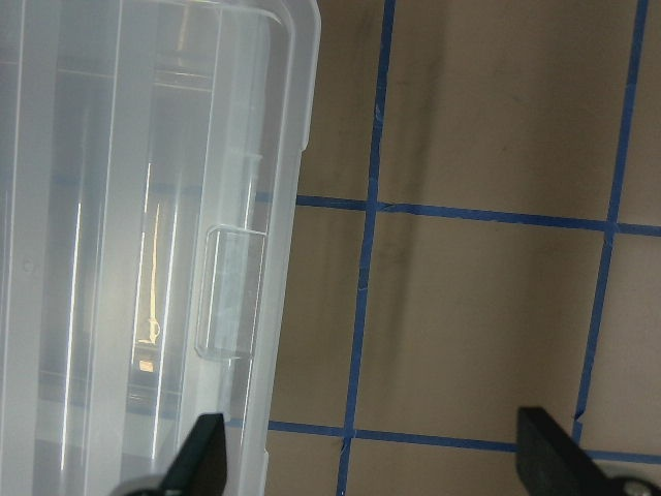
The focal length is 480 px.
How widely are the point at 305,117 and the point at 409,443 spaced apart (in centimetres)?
36.9

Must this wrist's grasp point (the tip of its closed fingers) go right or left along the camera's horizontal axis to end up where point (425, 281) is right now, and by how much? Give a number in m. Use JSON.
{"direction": "right", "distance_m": 0.081}

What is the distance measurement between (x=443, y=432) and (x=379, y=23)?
413mm

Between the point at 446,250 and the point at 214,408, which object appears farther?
the point at 446,250

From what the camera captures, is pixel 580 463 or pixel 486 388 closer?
pixel 580 463

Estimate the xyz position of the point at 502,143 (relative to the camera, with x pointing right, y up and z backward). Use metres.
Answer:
(0.164, 0.101, -0.465)

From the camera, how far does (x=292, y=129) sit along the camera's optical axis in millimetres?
288

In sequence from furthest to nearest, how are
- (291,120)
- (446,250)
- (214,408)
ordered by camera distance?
(446,250), (214,408), (291,120)

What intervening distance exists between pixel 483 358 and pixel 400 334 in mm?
89

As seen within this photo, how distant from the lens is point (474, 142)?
0.465 meters

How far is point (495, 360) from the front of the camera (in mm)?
491

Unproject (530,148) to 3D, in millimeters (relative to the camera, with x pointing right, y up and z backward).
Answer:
(191, 96, -465)

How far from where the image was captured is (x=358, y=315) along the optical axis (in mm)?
487

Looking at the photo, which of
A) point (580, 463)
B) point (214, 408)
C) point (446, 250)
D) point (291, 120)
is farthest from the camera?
point (446, 250)

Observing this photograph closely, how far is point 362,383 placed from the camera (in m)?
0.496

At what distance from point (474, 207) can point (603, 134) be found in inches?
5.52

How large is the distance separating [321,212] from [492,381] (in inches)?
9.69

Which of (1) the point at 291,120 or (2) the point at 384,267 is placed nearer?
(1) the point at 291,120

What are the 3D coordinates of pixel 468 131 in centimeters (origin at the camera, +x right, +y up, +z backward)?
(13.1, 11.2, -46.4)

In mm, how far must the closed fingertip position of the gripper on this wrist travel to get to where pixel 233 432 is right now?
234

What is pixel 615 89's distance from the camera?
457 millimetres

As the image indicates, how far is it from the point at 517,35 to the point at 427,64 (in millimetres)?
89

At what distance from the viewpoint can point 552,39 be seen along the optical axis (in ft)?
1.483

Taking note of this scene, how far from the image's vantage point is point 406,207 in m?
0.473

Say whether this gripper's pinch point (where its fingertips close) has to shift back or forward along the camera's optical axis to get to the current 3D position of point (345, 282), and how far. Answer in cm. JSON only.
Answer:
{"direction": "forward", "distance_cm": 32.3}

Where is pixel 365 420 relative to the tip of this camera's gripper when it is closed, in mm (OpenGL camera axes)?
(22, -122, -340)

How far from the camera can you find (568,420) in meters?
0.497
